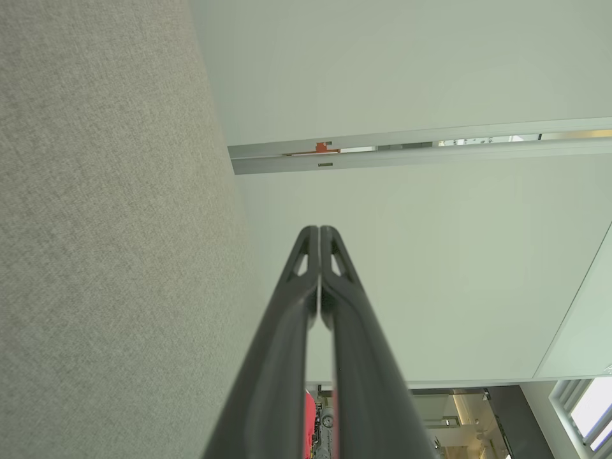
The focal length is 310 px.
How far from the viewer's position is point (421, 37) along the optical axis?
1.938 ft

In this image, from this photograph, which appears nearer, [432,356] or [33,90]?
[33,90]

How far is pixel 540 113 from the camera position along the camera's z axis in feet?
2.156

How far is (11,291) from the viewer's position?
0.139 metres

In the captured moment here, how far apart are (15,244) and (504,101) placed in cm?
80.7

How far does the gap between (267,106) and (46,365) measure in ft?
2.087

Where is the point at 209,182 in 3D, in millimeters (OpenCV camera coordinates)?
(-109, -53, 348)

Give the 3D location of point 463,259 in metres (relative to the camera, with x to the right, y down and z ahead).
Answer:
(0.456, 0.085, 0.898)

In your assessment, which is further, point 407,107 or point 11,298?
point 407,107

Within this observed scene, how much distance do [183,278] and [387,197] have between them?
2.031ft

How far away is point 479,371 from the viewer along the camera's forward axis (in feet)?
3.945

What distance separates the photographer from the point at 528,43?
1.909 feet

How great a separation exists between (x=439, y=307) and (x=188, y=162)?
0.956 m

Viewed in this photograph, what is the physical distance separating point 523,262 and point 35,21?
109.5 centimetres

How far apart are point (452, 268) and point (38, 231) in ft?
3.154

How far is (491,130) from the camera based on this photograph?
2.249 feet

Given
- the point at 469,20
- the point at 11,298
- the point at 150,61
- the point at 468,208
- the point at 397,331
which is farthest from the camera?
the point at 397,331

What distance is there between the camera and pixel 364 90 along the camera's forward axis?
0.654 meters

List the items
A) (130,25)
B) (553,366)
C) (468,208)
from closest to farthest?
(130,25) → (468,208) → (553,366)

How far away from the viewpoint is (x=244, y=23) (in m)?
0.598

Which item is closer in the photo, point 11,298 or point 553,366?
point 11,298

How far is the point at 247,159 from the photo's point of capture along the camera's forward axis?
29.91 inches

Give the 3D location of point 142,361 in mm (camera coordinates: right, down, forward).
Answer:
(-118, 96, 224)
